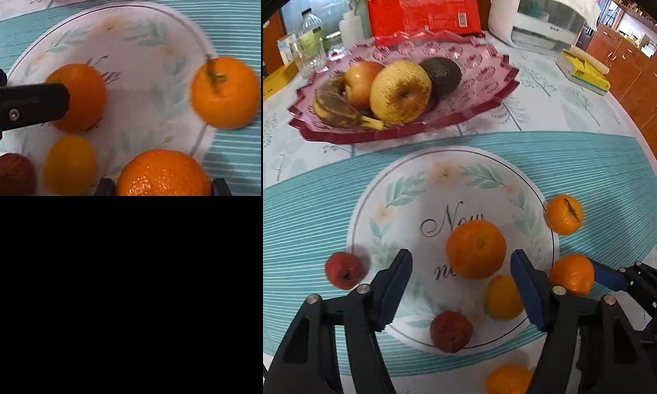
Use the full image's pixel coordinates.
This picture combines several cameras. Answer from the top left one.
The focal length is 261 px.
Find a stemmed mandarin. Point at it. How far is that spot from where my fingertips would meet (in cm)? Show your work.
Where the fingertips would meet: pixel (164, 188), depth: about 12.9 cm
Stemmed mandarin: pixel (224, 92), depth: about 12.2 cm
Ahead = object depth - fingertip depth = 12.2 - 12.9 = -0.7 cm
Right of the fingertips: about 2.9 cm
Down from the fingertips: about -4.8 cm
Total distance = sqrt(ahead^2 + right^2 + down^2) = sqrt((-0.7)^2 + 2.9^2 + (-4.8)^2) = 5.7 cm
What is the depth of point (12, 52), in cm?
24.0
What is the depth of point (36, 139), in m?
0.178
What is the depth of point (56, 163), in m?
0.135
